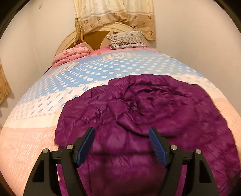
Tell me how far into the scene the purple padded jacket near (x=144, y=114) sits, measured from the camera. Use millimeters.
It's about 169mm away.
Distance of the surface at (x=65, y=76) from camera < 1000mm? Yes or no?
Yes
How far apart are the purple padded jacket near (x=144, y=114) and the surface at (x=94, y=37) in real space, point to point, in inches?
About 64.9in apart.
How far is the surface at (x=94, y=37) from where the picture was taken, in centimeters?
Approximately 123.0cm.
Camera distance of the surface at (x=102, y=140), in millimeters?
Roughly 154mm.
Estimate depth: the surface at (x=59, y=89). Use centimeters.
Its depth is about 42.2cm.
